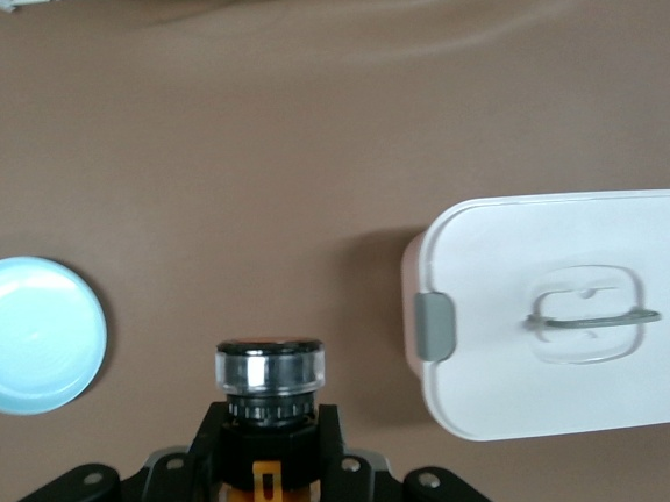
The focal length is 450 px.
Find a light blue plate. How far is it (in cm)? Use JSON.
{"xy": [22, 324], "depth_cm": 53.8}
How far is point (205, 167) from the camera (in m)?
0.552
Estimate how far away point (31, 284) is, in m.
0.535
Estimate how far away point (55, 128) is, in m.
0.535
